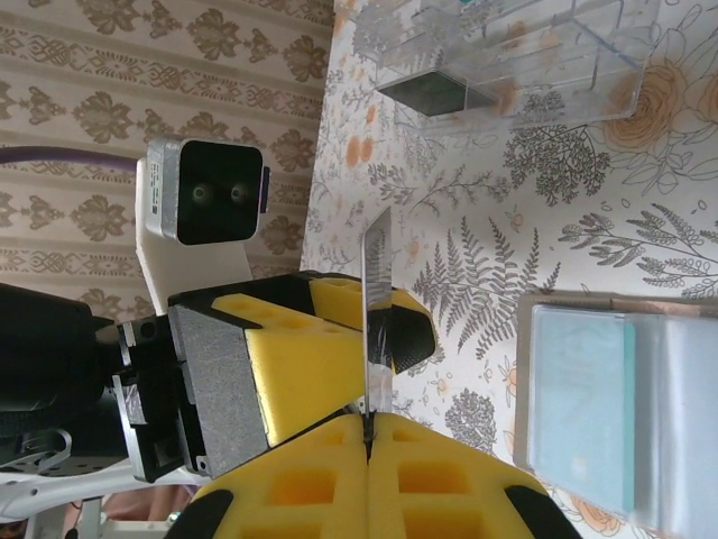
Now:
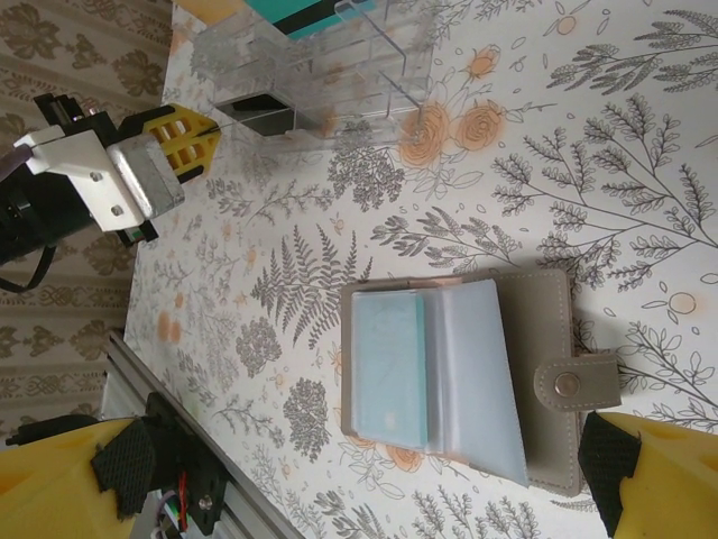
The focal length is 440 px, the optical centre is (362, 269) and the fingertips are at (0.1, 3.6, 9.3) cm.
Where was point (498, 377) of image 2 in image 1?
out of view
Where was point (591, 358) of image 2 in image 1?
out of view
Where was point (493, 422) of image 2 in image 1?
out of view
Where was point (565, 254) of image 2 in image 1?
out of view
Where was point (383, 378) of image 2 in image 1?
[571, 416]
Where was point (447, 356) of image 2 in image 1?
[669, 404]
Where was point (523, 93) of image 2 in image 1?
out of view
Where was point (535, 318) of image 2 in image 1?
out of view
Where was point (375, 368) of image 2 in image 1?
[561, 401]
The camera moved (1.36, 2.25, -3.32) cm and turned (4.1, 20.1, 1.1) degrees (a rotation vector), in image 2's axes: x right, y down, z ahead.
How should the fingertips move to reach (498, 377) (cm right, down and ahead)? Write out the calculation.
Match in image 1: out of view, so can't triangulate
Estimated depth ≈ 22.1 cm
Right of the camera = (x − centre x) × depth ÷ focal length = (498 − 362) × 22.1 ÷ 440 = 6.8 cm
Down from the camera = (y − centre y) × depth ÷ focal length = (377 − 269) × 22.1 ÷ 440 = 5.4 cm
Offset = (right, down, depth) − fingertips = (6.8, 5.4, 22.1) − (0.1, 3.6, 9.3) = (6.7, 1.8, 12.8) cm
Between the fingers? no
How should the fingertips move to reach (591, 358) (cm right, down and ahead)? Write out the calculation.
Match in image 1: out of view, so can't triangulate
Estimated depth ≈ 18.2 cm
Right of the camera = (x − centre x) × depth ÷ focal length = (591 − 362) × 18.2 ÷ 440 = 9.5 cm
Down from the camera = (y − centre y) × depth ÷ focal length = (358 − 269) × 18.2 ÷ 440 = 3.7 cm
Offset = (right, down, depth) − fingertips = (9.5, 3.7, 18.2) − (0.1, 3.6, 9.3) = (9.4, 0.1, 8.9) cm
Between the fingers? no
